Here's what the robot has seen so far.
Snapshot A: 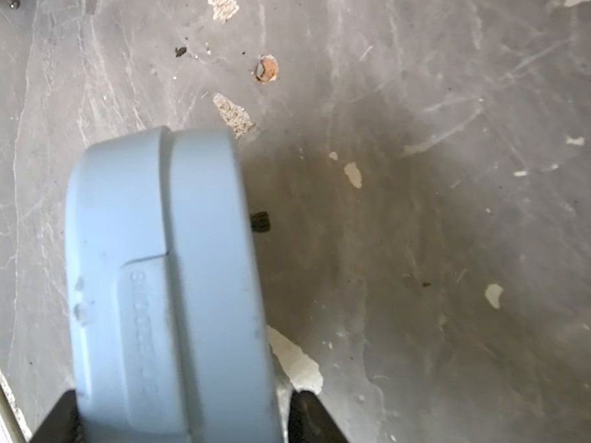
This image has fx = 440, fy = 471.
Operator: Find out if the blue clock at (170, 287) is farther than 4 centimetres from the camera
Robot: Yes.
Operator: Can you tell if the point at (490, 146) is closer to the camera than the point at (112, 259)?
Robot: No.
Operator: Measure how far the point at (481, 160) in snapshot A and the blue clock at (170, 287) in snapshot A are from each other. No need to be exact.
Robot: Approx. 12 centimetres.
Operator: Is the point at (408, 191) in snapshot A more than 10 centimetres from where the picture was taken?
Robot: Yes.
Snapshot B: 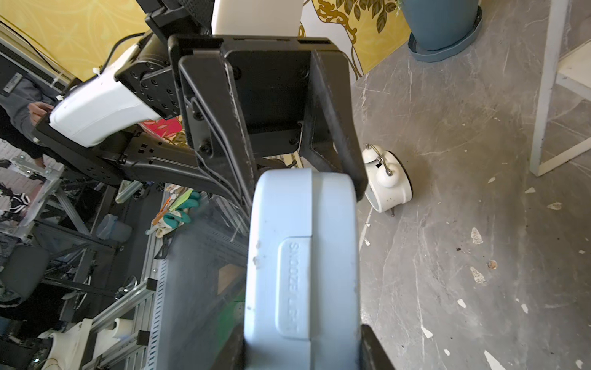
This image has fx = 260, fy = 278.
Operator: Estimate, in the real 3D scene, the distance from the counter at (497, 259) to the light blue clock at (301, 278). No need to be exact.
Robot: Approx. 34 centimetres.
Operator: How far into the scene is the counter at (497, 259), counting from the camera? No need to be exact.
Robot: Approx. 31 centimetres.
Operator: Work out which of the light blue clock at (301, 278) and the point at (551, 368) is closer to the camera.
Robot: The light blue clock at (301, 278).
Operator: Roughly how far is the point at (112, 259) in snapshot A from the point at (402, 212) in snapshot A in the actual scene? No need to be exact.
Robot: Approx. 11 centimetres.
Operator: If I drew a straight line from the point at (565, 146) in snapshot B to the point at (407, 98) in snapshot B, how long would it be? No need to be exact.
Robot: Approx. 25 centimetres.
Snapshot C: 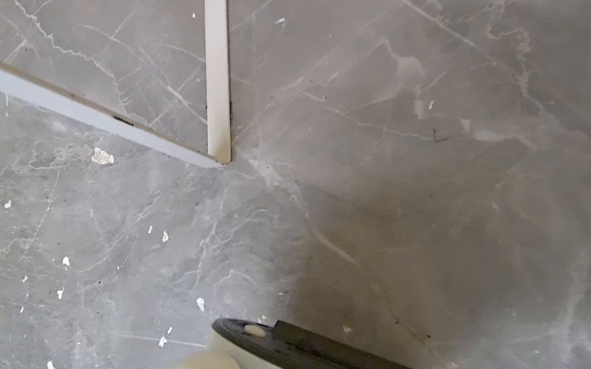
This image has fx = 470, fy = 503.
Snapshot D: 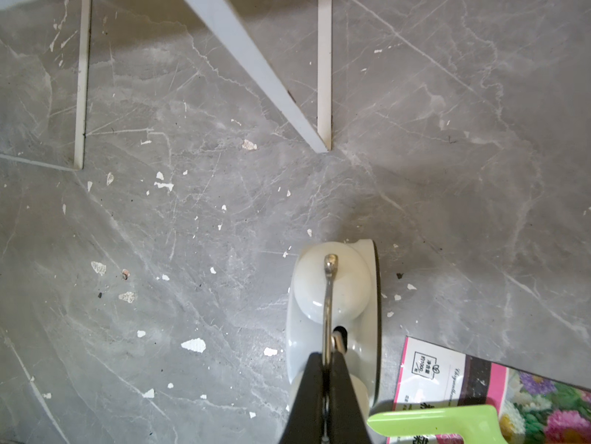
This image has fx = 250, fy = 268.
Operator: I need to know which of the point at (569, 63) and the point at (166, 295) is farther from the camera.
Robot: The point at (166, 295).
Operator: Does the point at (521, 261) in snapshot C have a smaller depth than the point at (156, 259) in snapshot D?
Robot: Yes.
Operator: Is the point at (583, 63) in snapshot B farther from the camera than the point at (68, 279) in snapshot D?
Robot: No.
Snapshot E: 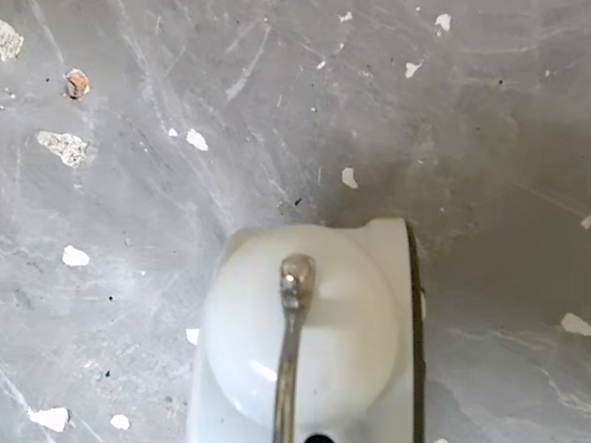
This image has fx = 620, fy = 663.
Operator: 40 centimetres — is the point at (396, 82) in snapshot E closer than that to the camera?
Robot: Yes.
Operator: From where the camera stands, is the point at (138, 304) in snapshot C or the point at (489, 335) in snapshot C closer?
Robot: The point at (489, 335) in snapshot C.
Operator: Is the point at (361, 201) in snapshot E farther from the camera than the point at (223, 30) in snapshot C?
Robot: No.
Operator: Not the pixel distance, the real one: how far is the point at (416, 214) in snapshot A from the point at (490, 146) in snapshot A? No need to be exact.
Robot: Approx. 3 centimetres.
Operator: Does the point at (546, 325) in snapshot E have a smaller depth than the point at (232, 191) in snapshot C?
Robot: Yes.
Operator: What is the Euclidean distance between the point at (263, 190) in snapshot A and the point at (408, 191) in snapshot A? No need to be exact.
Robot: Approx. 5 centimetres.
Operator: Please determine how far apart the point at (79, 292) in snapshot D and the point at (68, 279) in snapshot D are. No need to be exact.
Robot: Approx. 2 centimetres.
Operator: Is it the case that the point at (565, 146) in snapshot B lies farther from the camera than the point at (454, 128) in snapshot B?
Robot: No.
